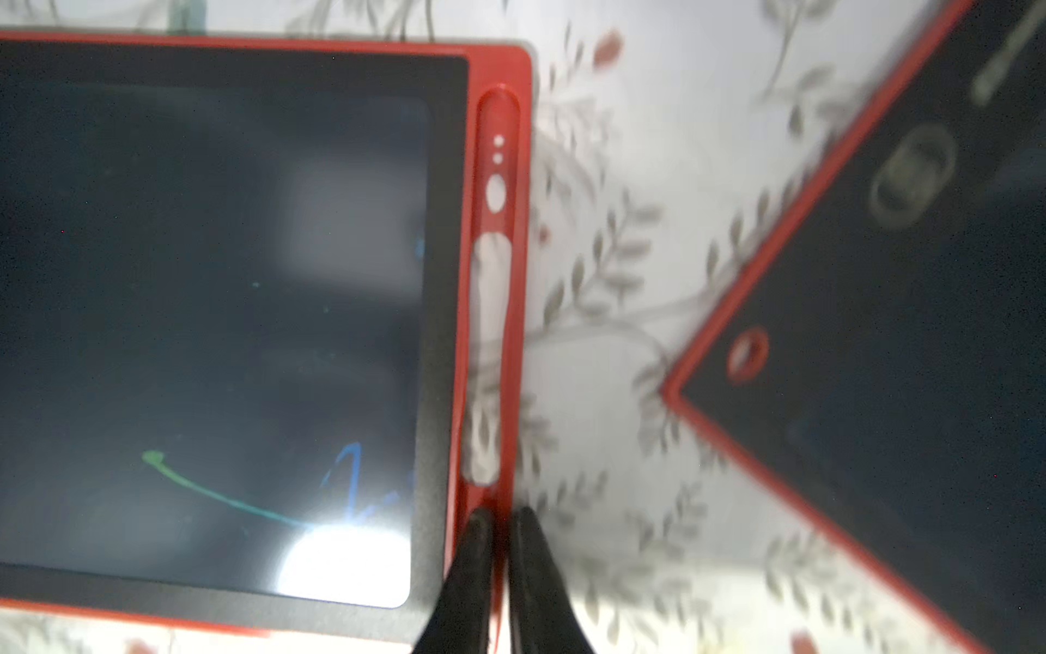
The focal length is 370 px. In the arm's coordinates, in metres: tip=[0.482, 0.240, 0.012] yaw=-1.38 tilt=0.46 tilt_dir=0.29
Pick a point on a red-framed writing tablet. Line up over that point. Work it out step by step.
Red-framed writing tablet: pixel (226, 284)
Going straight down, the gripper lands at: (509, 530)
Error right in the picture: about -0.070 m
Error up in the picture: about 0.058 m
Picture right, in the arm's axes = (cos(yaw), sin(yaw)) = (cos(-1.38), sin(-1.38)) = (0.190, -0.982)
Picture up, in the arm's axes = (-sin(yaw), cos(yaw)) = (0.982, 0.190)
Move = error right * picture right + error up * picture up = -0.070 * (0.190, -0.982) + 0.058 * (0.982, 0.190) = (0.044, 0.080) m
Goal = tip + move = (0.482, 0.240) + (0.044, 0.080) = (0.526, 0.320) m
Distance to move = sqrt(0.044^2 + 0.080^2) = 0.091 m
Lined up before moving (within 0.02 m)? 0.091 >= 0.02, so no
